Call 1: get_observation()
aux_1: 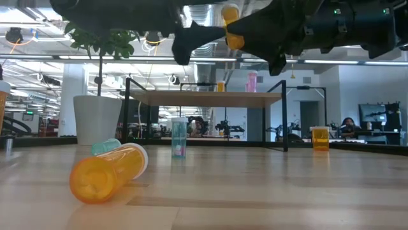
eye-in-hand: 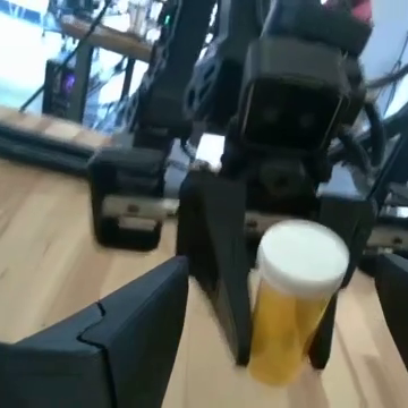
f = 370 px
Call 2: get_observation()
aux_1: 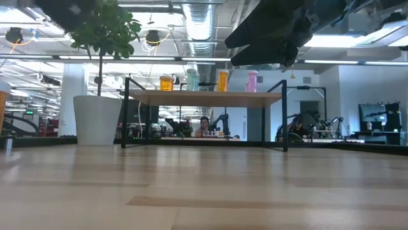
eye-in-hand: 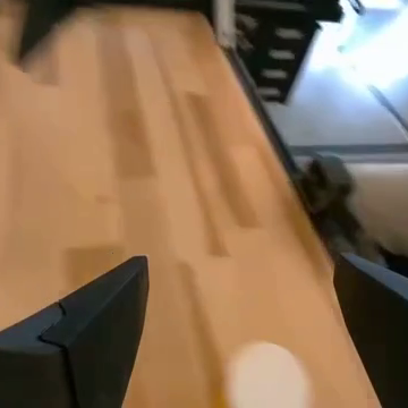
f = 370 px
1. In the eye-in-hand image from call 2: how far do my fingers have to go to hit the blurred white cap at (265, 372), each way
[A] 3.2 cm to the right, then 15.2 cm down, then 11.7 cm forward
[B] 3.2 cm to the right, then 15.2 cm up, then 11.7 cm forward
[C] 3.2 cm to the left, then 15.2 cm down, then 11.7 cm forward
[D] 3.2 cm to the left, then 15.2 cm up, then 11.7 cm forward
A
